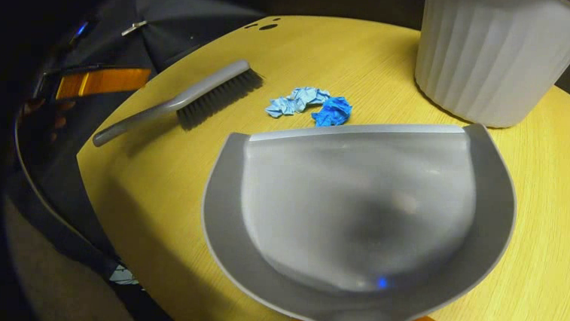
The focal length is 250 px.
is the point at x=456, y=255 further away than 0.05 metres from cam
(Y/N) Y
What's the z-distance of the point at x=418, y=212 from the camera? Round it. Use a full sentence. In camera coordinates, the point at x=418, y=212 has a depth of 0.15 metres.
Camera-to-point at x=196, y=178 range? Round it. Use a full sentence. The camera's distance to the point at x=196, y=178 comes out to 0.28 metres.
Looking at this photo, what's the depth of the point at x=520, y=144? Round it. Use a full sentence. The image puts the point at x=520, y=144 at a depth of 0.20 metres.
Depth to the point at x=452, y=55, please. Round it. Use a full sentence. In camera coordinates, the point at x=452, y=55 has a depth of 0.20 metres.
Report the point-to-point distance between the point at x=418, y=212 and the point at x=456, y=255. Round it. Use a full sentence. In the real scene, the point at x=418, y=212 and the point at x=456, y=255 are separated by 0.05 metres, point to point.
